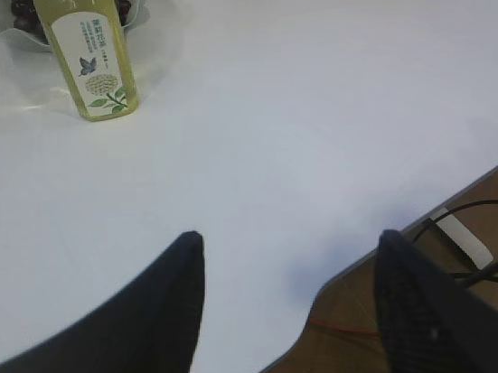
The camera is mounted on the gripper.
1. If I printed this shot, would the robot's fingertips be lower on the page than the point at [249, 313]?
no
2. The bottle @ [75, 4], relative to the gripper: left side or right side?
left
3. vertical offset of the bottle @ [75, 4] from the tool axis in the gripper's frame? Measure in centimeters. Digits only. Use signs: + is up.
4.8
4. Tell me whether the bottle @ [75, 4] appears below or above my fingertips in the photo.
above
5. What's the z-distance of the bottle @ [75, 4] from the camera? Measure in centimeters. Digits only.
36.1
